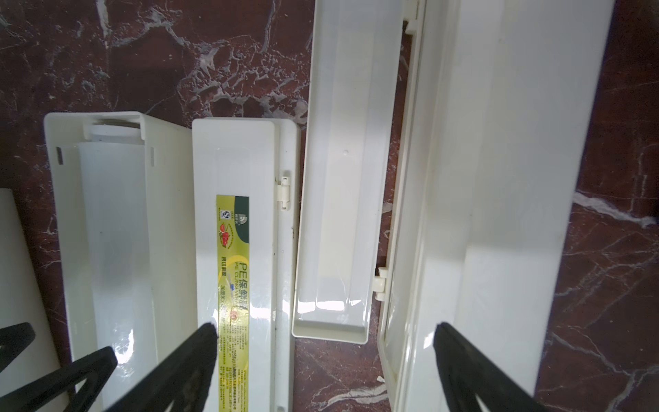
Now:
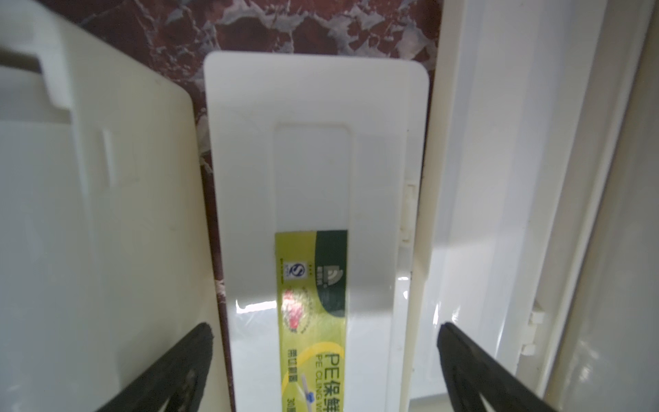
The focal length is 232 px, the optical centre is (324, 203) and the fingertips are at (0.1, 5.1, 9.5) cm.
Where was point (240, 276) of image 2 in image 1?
[200, 213]
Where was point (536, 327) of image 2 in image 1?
[384, 280]
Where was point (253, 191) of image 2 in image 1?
[207, 175]
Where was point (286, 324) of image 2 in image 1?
[221, 242]
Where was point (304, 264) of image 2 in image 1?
[229, 212]
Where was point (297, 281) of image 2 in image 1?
[226, 220]
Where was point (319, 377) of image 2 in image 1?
[236, 276]
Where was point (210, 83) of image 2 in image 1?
[193, 132]
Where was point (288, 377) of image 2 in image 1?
[221, 272]
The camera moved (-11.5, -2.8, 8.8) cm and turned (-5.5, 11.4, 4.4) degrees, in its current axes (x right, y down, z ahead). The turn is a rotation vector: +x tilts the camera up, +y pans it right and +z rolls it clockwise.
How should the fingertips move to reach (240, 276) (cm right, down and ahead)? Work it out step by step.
Same point in image 1: (200, 213)
Lens distortion: small
Corrected for the turn = (200, 213) rotated by (5.5, -11.4, -4.4) degrees = (133, 203)
Disparity in x = 133 - 240 = -107 px
Pixels from centre = 133 - 324 = -191 px
Depth = (focal length × move right - pixels from centre × move ahead) / disparity = (232 × (-11.5) - (-191) × 8.8) / (-107) = (-2668 - (-1680.8)) / (-107) = -987.2 / (-107) = 9.2 cm
Right of the camera ≈ -3.3 cm
Down from the camera ≈ 2.7 cm
From the fingertips = (right, down, depth) - fingertips = (-3.3, 2.7, 9.2) - (0.1, 5.1, 9.5) = (-3.4, -2.4, -0.3) cm
Would closing now pinch that exact spot? no
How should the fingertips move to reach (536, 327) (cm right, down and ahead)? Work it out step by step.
Same point in image 1: (384, 280)
Lens distortion: small
Corrected for the turn = (384, 280) rotated by (5.5, -11.4, -4.4) degrees = (340, 251)
Disparity in x = 340 - 536 = -196 px
Pixels from centre = 340 - 324 = 16 px
Depth = (focal length × move right - pixels from centre × move ahead) / disparity = (232 × (-11.5) - 16 × 8.8) / (-196) = (-2668 - 140.8) / (-196) = -2808.8 / (-196) = 14.3 cm
Right of the camera ≈ 13.2 cm
Down from the camera ≈ 7.2 cm
From the fingertips = (right, down, depth) - fingertips = (13.2, 7.2, 14.3) - (0.1, 5.1, 9.5) = (13.1, 2.1, 4.8) cm
Would closing now pinch that exact spot? no
